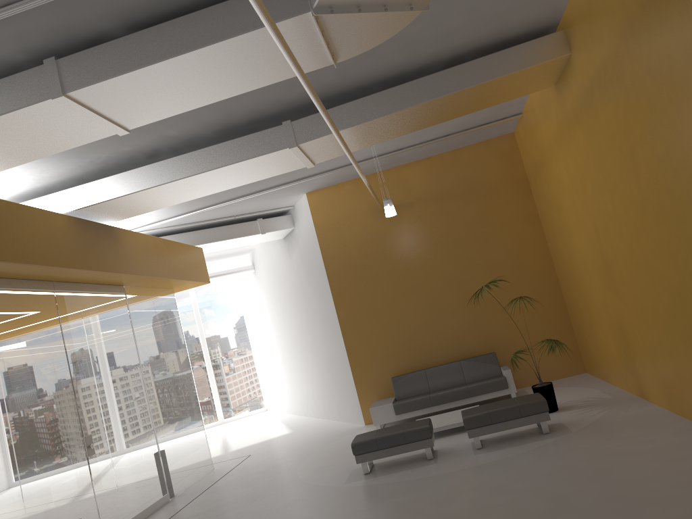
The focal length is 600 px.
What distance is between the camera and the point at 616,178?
20.7 feet

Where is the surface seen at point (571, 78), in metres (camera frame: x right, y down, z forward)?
(2.59, -2.08, 6.89)

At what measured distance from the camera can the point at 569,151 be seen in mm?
7781

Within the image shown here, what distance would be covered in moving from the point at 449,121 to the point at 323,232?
10.9 ft

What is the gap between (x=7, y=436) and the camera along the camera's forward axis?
612 centimetres

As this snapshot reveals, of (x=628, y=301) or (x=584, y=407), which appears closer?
(x=628, y=301)

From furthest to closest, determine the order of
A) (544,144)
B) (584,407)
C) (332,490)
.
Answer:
(544,144) → (584,407) → (332,490)

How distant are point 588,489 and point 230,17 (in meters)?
4.73

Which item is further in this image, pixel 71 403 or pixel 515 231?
pixel 515 231

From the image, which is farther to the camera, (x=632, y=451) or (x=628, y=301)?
(x=628, y=301)

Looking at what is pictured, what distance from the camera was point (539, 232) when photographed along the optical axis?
10792mm

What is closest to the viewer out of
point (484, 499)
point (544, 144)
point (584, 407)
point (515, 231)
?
point (484, 499)

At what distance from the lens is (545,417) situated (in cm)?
706

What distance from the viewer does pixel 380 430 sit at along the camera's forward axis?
7.68 meters

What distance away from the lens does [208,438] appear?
1535cm

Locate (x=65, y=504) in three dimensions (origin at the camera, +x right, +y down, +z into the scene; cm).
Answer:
(-313, 273, 668)

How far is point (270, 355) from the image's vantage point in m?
16.7

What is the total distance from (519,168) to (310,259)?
14.3 feet

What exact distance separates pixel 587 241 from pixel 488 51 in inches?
115

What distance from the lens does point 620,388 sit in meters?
8.48

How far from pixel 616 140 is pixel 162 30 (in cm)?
440

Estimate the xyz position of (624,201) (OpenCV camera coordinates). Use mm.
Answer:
(2917, -606, 6287)

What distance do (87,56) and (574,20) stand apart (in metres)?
4.77
